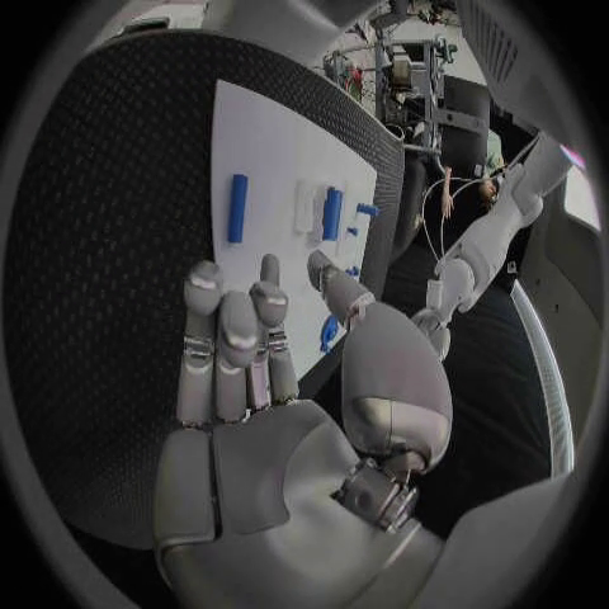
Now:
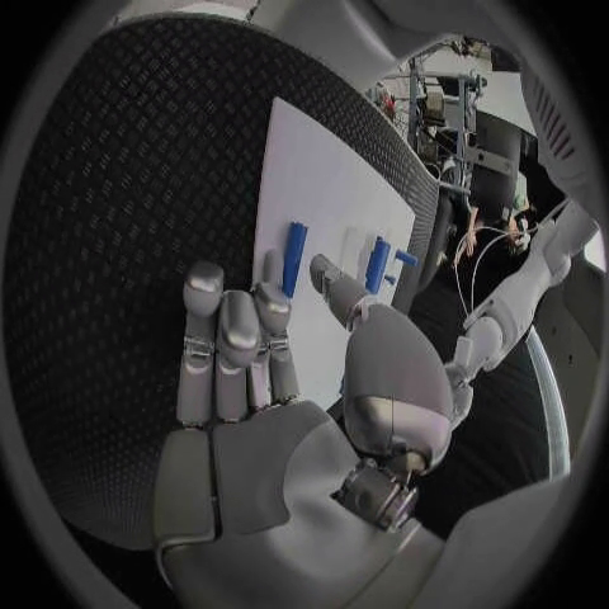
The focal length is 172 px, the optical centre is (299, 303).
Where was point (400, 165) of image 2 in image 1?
[354, 126]
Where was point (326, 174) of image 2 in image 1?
[272, 138]
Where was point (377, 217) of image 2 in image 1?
[332, 174]
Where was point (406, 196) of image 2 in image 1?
[364, 153]
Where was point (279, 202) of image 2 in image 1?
[229, 167]
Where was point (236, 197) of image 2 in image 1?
[192, 168]
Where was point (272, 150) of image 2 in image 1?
[219, 125]
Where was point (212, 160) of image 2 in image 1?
[169, 142]
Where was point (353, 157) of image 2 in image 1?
[299, 121]
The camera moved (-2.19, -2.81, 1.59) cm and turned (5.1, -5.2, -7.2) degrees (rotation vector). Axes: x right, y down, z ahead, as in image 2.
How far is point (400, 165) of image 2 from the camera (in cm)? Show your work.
Same point in image 1: (354, 126)
Lens distortion: too large to triangulate
Depth: about 22.5 cm
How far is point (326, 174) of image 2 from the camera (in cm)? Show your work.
Same point in image 1: (272, 138)
Lens distortion: too large to triangulate
Depth: about 13.8 cm
